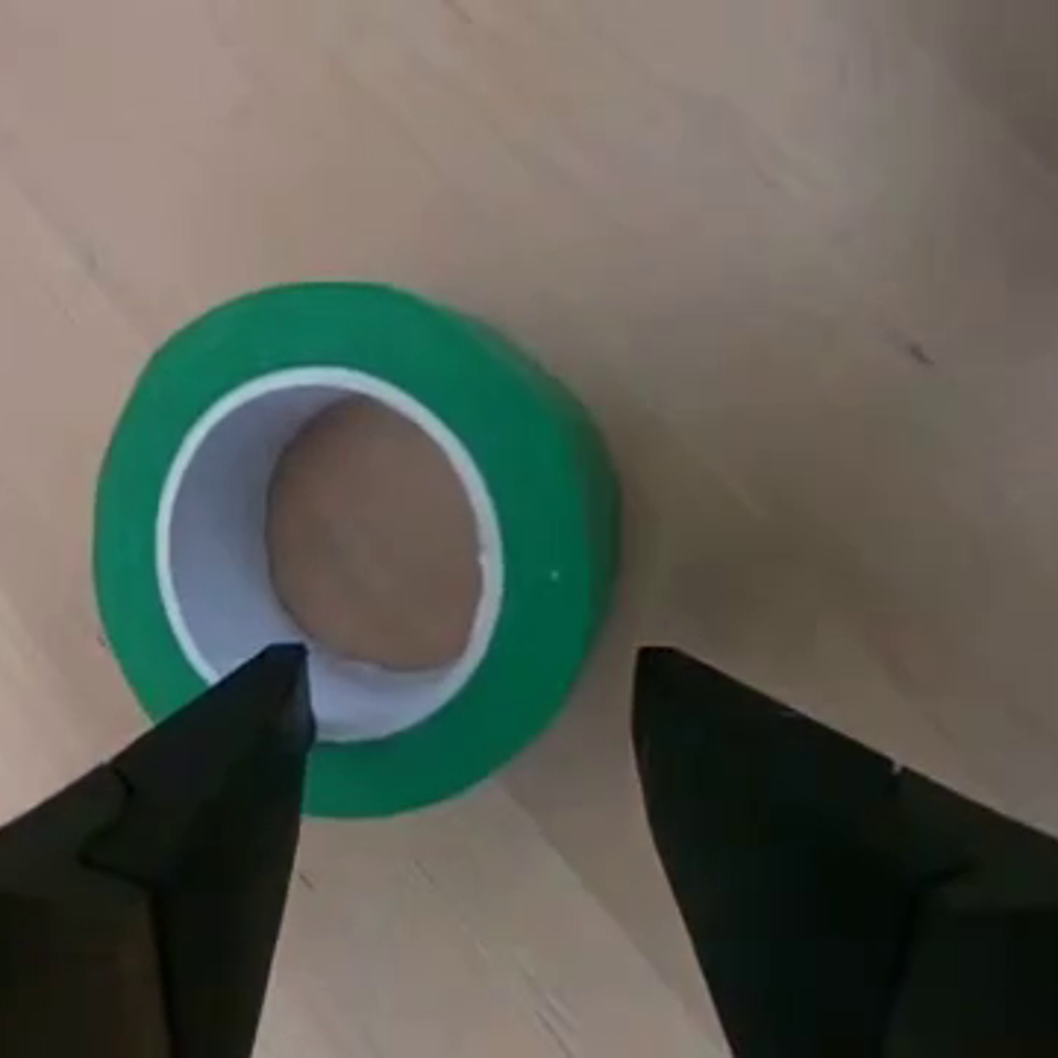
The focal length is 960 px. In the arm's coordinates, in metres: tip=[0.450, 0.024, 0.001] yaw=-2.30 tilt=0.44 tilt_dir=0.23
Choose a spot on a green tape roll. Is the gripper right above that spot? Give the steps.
Green tape roll: at (360, 548)
Spot straight below the gripper: (483, 686)
Offset right in the picture ≈ -0.021 m
Offset up in the picture ≈ 0.012 m
Picture right, in the arm's axes = (cos(yaw), sin(yaw)) = (cos(-2.30), sin(-2.30)) = (-0.666, -0.746)
Picture up, in the arm's axes = (-sin(yaw), cos(yaw)) = (0.746, -0.666)
Move = offset right × picture right + offset up × picture up = -0.021 × (-0.666, -0.746) + 0.012 × (0.746, -0.666) = (0.023, 0.008) m
New position = tip + move = (0.450, 0.024) + (0.023, 0.008) = (0.473, 0.032) m
Distance to move = √(0.023² + 0.008²) = 0.024 m
Lined up (within 0.02 m)? 0.024 ≥ 0.02, so no
